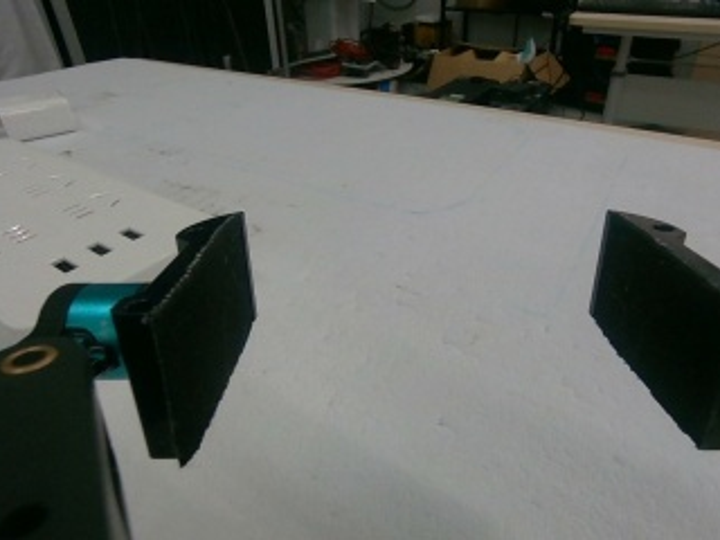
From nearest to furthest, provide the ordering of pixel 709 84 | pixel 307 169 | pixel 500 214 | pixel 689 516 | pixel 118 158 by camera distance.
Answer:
pixel 689 516 < pixel 500 214 < pixel 307 169 < pixel 118 158 < pixel 709 84

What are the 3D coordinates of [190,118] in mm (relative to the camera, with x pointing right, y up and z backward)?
(-151, 136, -444)

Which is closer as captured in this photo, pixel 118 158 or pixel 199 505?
pixel 199 505

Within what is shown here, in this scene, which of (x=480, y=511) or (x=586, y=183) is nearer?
(x=480, y=511)

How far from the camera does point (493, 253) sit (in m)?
0.238

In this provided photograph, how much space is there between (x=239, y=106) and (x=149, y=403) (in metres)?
0.435

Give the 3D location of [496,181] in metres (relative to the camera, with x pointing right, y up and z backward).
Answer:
(0.087, 0.056, -0.306)

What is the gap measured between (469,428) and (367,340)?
0.054 meters

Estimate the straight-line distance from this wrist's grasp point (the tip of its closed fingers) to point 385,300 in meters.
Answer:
0.100

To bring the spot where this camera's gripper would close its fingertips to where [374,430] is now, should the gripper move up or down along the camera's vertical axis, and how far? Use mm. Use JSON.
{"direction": "down", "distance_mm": 43}

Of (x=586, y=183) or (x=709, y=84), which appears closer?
(x=586, y=183)

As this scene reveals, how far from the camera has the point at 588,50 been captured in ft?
7.778

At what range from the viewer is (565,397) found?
0.533ft

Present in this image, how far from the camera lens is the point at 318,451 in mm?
151

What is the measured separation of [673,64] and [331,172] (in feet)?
7.826

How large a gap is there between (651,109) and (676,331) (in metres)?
1.821

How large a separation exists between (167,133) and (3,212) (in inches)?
7.80

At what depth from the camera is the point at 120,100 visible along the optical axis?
1.662 feet

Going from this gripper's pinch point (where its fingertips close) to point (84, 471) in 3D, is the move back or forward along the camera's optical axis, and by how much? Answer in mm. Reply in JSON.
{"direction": "back", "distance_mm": 63}

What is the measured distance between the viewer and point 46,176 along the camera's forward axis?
10.47 inches

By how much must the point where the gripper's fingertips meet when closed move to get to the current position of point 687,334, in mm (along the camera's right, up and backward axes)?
(42, -3, 31)

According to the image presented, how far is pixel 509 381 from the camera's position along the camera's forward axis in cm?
17.0

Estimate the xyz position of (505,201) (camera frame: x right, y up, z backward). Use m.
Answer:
(0.085, 0.040, -0.283)

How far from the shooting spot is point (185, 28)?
1.845m

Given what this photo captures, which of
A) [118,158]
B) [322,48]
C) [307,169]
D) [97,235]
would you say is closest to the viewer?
[97,235]

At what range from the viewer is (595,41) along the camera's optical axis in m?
2.339

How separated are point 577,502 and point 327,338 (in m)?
0.103
